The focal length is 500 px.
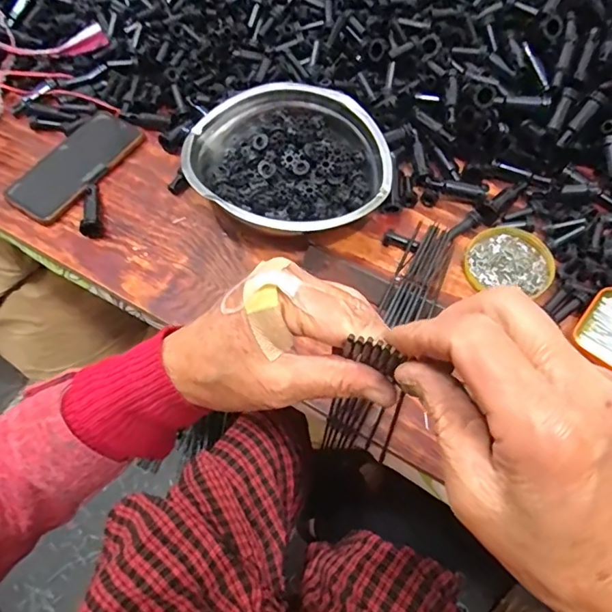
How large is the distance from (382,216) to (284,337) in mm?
328

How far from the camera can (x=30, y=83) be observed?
67.8 centimetres

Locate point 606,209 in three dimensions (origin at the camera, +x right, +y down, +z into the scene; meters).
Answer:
(0.322, -0.103, 0.535)

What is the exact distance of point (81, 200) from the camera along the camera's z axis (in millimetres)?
570

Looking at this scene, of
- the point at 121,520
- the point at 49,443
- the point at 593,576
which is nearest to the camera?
the point at 593,576

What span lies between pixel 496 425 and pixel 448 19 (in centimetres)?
56.0

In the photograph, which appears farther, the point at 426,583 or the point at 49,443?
the point at 426,583

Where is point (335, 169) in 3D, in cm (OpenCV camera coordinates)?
(3.2, -14.9, 54.3)

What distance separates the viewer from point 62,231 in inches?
21.92

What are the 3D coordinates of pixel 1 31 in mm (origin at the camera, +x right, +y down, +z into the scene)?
(-420, -380, 690)

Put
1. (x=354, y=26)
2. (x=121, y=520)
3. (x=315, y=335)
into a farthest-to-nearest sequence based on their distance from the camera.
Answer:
(x=121, y=520)
(x=354, y=26)
(x=315, y=335)

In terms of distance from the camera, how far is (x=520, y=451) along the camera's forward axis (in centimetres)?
16.8

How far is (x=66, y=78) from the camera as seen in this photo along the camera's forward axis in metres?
0.656

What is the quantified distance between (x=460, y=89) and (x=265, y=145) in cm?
22.5

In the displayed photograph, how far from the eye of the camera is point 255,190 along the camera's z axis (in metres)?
0.543

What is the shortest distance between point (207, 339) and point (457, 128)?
42.2 centimetres

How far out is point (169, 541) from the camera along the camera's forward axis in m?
0.552

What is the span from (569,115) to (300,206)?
0.999ft

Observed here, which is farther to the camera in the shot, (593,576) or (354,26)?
(354,26)

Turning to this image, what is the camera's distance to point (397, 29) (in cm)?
58.5

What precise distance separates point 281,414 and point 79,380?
499mm

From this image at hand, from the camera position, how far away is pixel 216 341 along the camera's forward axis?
250 mm

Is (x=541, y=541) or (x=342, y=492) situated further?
(x=342, y=492)
